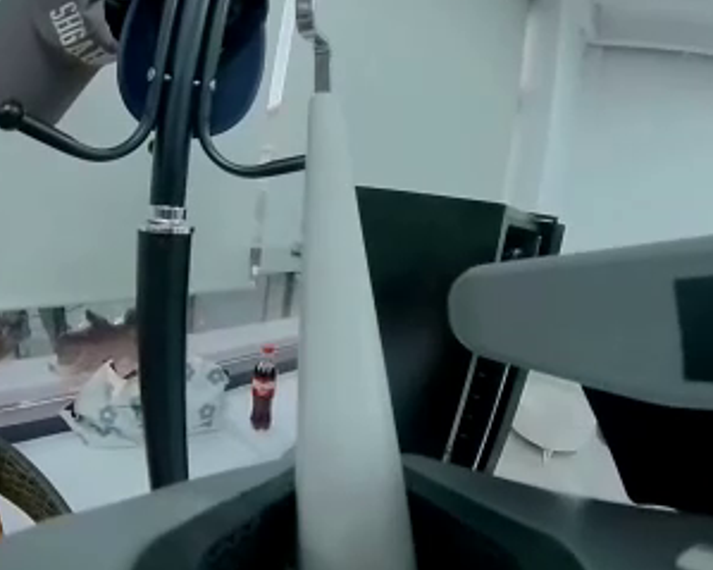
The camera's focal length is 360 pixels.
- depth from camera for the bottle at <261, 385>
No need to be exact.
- ~872 mm
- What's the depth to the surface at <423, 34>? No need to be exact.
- ~1205 mm
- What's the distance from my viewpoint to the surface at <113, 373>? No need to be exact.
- ~697 mm
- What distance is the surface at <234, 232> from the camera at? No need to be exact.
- ~843 mm
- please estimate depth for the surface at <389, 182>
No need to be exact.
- ~1270 mm
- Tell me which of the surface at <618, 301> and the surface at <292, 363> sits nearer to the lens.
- the surface at <618, 301>
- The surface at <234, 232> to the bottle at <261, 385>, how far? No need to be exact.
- ~387 mm
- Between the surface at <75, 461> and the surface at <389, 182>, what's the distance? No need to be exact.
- ~1255 mm
